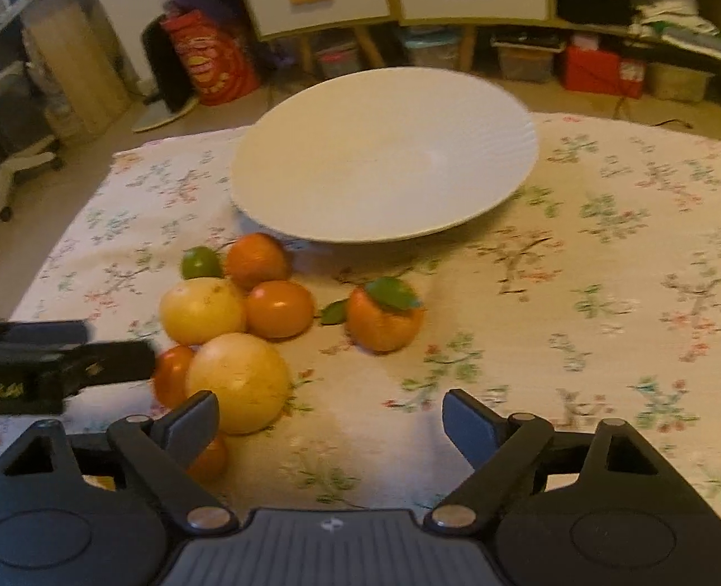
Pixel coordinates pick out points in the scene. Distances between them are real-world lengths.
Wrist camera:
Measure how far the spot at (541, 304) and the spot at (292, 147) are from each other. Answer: 214 millimeters
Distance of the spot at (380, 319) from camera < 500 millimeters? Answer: Yep
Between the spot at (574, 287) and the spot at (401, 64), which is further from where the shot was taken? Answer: The spot at (401, 64)
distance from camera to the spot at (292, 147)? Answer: 306 millimeters
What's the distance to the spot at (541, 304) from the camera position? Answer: 208 millimeters
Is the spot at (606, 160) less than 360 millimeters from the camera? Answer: Yep
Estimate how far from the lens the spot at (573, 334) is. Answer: 193 millimeters
